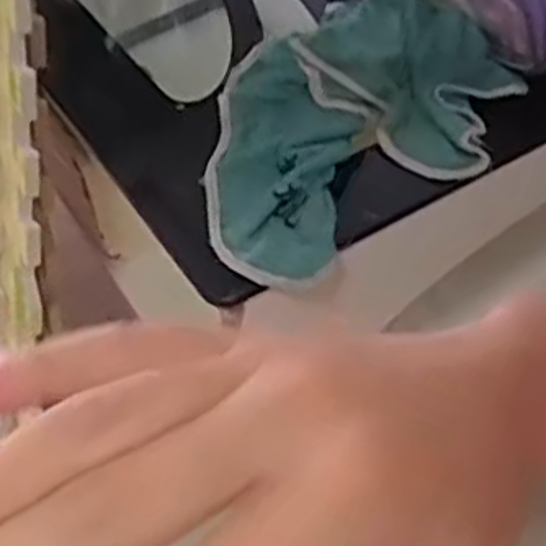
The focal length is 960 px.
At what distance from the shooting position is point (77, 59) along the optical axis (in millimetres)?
768

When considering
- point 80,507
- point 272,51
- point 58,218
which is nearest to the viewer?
point 80,507

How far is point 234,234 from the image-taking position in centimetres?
62.7

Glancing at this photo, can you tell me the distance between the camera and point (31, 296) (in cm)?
82.1

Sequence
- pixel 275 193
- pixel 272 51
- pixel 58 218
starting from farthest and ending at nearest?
pixel 58 218 → pixel 272 51 → pixel 275 193

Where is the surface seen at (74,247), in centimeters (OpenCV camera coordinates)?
(-22.1, -2.9, 108.8)

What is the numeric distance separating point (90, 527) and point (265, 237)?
45.2 cm

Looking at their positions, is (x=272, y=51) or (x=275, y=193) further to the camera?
(x=272, y=51)

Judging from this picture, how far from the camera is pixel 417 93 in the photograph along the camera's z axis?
0.68 m

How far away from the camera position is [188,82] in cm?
94.8

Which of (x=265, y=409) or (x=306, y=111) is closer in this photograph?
(x=265, y=409)

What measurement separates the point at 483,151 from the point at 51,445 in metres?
0.51

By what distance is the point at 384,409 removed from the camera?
0.20 meters

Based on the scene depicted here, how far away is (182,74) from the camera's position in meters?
0.95

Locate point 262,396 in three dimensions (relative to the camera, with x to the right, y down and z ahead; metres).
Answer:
(-0.002, 0.025, 0.195)

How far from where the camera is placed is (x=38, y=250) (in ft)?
2.60

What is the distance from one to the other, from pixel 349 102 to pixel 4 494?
1.757ft

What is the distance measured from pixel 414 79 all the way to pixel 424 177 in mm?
78

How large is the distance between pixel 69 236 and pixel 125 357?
0.90m

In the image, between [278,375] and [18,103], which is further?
[18,103]

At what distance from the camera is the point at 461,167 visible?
2.121 ft

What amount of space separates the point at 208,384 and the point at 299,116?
0.51 meters

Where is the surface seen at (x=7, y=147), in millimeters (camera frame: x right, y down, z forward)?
(-208, -98, 767)
